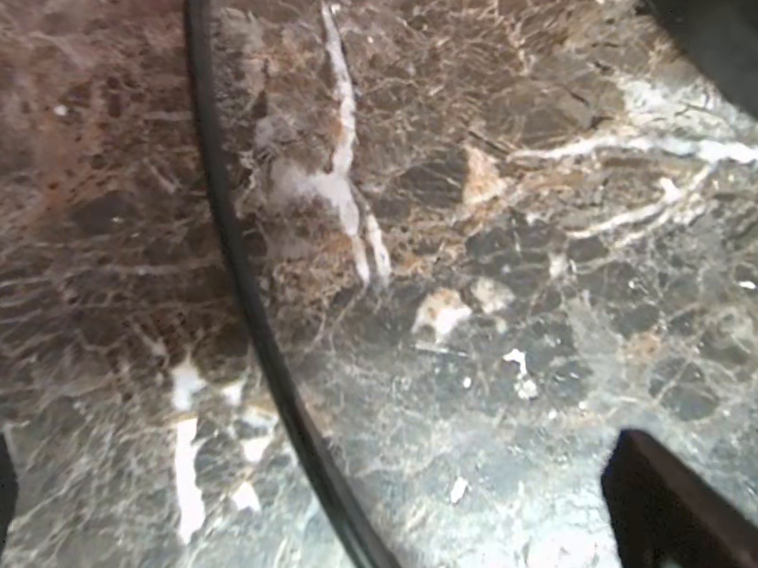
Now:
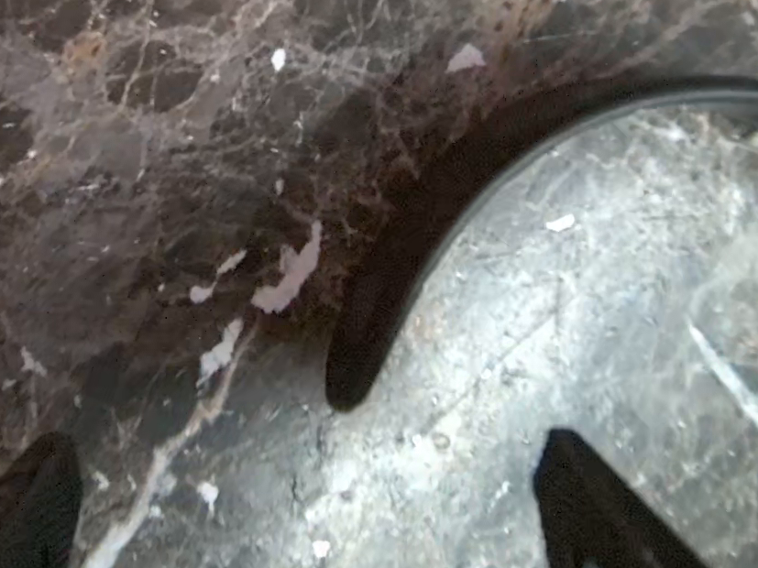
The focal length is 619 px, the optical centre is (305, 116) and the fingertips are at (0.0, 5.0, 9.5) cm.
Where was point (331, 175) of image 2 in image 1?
out of view
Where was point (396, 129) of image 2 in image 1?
out of view
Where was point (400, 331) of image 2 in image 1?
out of view
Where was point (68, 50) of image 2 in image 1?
[633, 340]
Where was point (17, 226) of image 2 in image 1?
[552, 457]
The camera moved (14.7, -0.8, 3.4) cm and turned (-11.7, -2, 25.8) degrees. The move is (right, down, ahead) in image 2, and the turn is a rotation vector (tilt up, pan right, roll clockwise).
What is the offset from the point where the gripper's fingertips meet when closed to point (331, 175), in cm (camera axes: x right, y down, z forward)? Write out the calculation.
Same point in image 1: out of view, so can't triangulate
Depth by eye ≈ 13.0 cm
Right of the camera = (x - centre x) * depth / focal length = (331 - 305) * 13.0 / 619 = 0.5 cm
Down from the camera = (y - centre y) * depth / focal length = (175 - 116) * 13.0 / 619 = 1.2 cm
Offset = (right, down, depth) - fingertips = (0.5, 1.2, 13.0) - (0.0, 5.0, 9.5) = (0.5, -3.8, 3.5) cm
If I closed now, would that point be between the fingertips? no
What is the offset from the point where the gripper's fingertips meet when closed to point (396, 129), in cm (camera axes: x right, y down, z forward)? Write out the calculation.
Same point in image 1: out of view, so can't triangulate
Depth by eye ≈ 13.0 cm
Right of the camera = (x - centre x) * depth / focal length = (396 - 305) * 13.0 / 619 = 1.9 cm
Down from the camera = (y - centre y) * depth / focal length = (129 - 116) * 13.0 / 619 = 0.3 cm
Offset = (right, down, depth) - fingertips = (1.9, 0.3, 13.0) - (0.0, 5.0, 9.5) = (1.9, -4.7, 3.5) cm
If I closed now, would that point be between the fingertips? no
